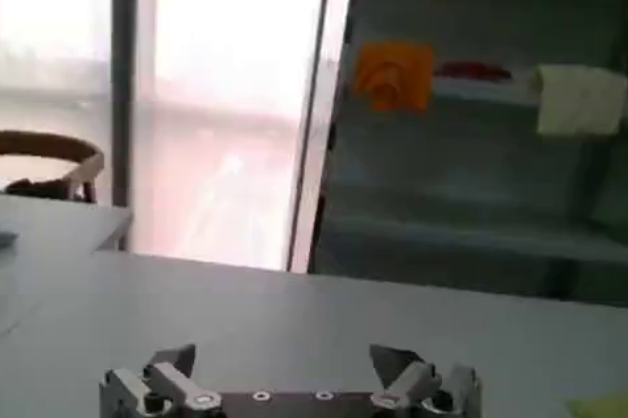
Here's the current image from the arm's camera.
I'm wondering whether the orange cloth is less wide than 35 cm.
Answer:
yes
